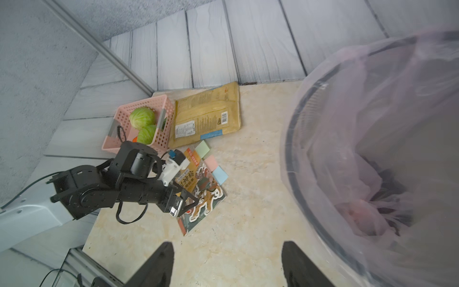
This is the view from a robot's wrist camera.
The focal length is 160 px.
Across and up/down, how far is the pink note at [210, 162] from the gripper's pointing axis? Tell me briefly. Shift 5.8 centimeters to the left and 18.1 centimeters down.
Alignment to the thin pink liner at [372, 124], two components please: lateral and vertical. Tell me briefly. You'd go 20.8 centimeters to the right and 1.5 centimeters up.
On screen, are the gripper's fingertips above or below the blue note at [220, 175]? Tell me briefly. The gripper's fingertips appear below the blue note at [220, 175] in the image.
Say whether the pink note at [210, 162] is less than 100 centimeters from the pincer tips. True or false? true
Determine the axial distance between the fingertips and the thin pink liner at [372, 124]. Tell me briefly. Something like 16.2 centimeters.
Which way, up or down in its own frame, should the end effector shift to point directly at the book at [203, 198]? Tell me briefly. It's down in the gripper's frame.
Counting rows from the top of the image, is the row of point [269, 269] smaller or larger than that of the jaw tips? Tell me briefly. The row number is larger for point [269, 269].
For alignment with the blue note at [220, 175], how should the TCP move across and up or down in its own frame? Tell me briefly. Move 2.5 centimeters to the left and 19.8 centimeters down.
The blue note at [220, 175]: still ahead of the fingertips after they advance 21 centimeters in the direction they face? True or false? true
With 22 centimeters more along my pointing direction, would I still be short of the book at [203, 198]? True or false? true
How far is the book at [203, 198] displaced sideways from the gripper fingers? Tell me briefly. Looks like 7.5 centimeters to the left.
